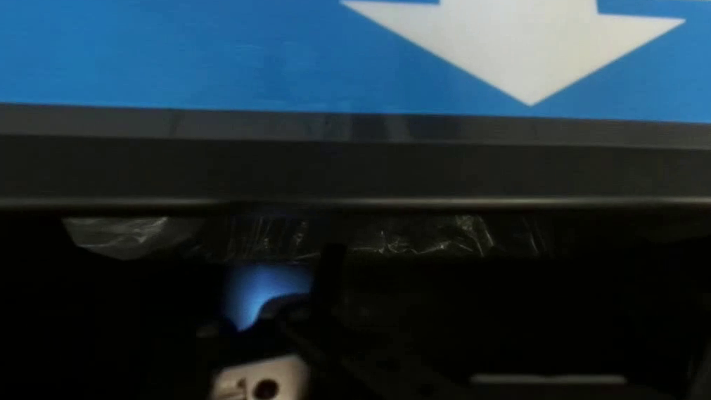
<question>is the camera less than 20 cm away from the surface at (17,92)
Answer in JSON.</question>
<answer>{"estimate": true}</answer>
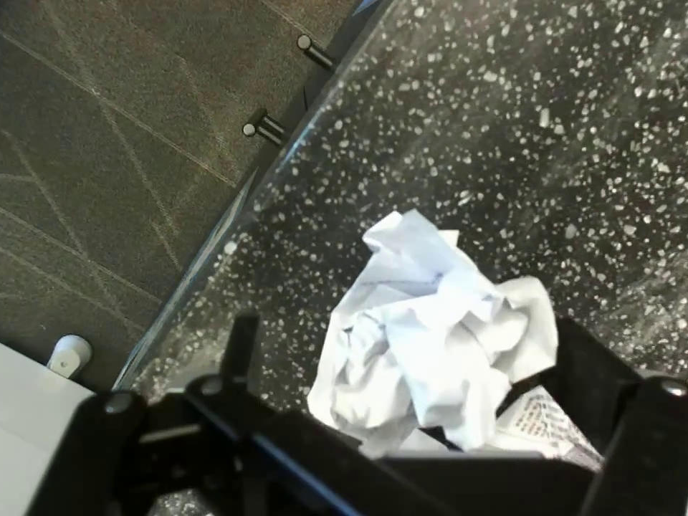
<question>is the camera less than 56 cm away from the surface at (64,139)
Answer in JSON.</question>
<answer>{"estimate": false}</answer>
